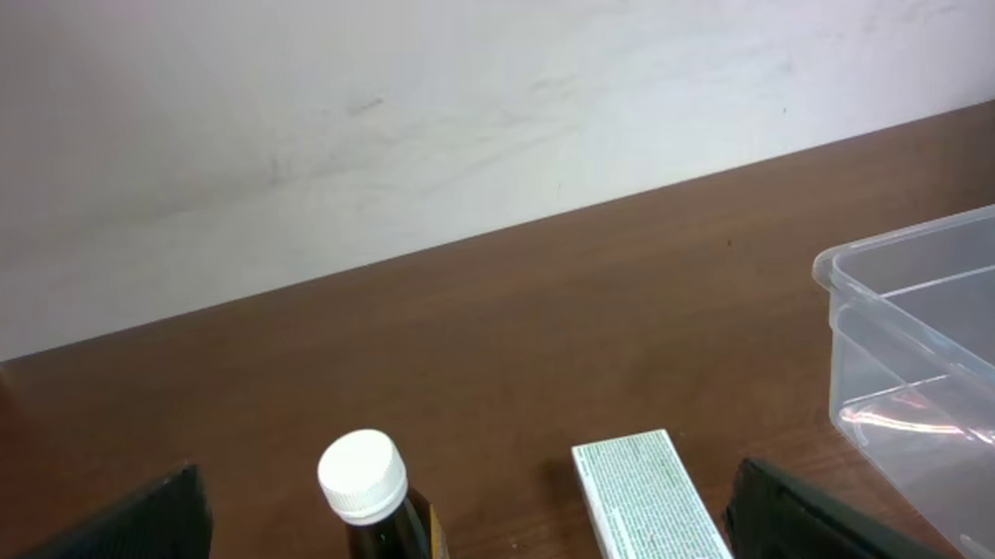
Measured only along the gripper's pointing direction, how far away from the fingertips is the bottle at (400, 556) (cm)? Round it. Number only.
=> 6
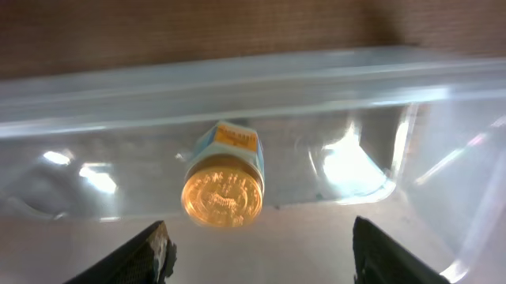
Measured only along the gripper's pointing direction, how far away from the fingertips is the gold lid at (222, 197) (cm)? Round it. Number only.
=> 3
